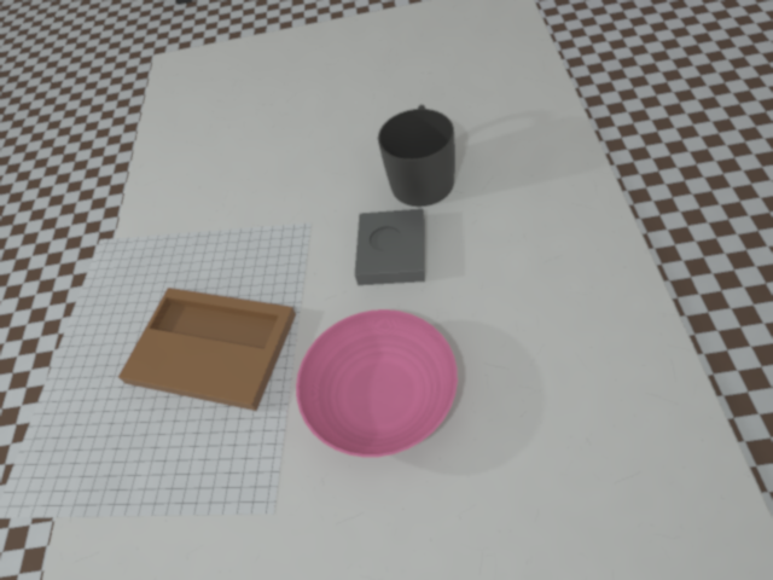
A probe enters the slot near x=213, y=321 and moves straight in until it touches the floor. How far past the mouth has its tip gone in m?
0.014 m

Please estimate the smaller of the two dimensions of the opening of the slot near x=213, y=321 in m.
0.046 m

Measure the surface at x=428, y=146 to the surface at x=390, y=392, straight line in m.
0.358 m

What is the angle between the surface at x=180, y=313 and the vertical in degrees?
90°

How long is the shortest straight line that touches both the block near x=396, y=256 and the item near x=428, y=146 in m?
0.022 m

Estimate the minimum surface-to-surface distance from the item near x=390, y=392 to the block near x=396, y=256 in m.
0.065 m

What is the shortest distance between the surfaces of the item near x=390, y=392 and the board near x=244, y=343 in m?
0.050 m

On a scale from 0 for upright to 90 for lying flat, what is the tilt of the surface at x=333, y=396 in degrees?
63°

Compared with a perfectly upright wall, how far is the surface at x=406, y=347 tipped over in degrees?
56°

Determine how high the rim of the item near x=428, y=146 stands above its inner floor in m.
0.079 m

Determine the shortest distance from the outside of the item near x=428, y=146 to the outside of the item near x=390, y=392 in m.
0.185 m

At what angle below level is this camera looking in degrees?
54°

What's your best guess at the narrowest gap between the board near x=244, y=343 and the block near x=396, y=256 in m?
0.082 m

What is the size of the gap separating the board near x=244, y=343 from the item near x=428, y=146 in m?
0.209 m

